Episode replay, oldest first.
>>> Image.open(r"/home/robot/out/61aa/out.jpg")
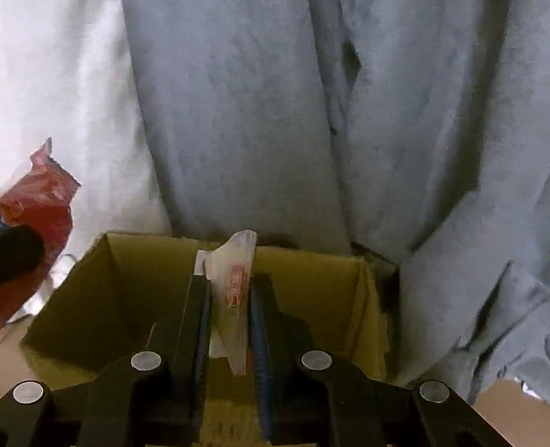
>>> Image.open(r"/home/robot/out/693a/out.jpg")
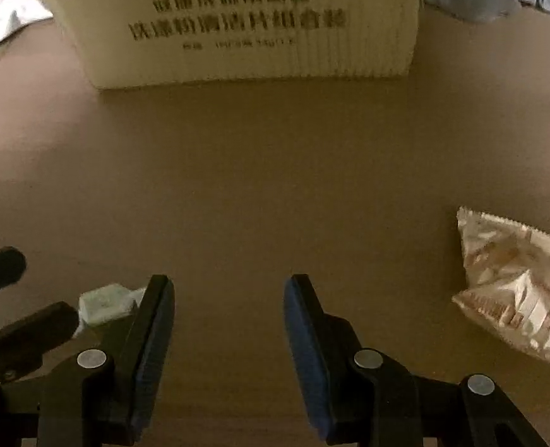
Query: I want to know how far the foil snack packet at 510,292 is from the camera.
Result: around 0.136 m
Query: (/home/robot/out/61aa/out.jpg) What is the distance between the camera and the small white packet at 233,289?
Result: around 0.117 m
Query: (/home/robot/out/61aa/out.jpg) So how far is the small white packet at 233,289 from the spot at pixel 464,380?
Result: around 0.254 m
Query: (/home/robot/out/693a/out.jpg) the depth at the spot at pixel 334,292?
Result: around 0.183 m
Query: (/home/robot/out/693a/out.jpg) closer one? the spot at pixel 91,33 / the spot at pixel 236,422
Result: the spot at pixel 236,422
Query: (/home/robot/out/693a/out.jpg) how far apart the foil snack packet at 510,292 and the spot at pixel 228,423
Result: around 0.131 m
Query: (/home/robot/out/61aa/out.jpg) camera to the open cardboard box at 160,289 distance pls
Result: around 0.347 m
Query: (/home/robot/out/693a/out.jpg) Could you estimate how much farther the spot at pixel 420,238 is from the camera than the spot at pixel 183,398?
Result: around 0.029 m
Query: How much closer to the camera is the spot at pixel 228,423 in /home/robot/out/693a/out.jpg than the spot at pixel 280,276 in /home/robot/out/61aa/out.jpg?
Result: 0.166 m
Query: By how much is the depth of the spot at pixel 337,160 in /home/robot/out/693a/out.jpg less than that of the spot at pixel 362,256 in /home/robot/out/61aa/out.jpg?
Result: 0.089 m
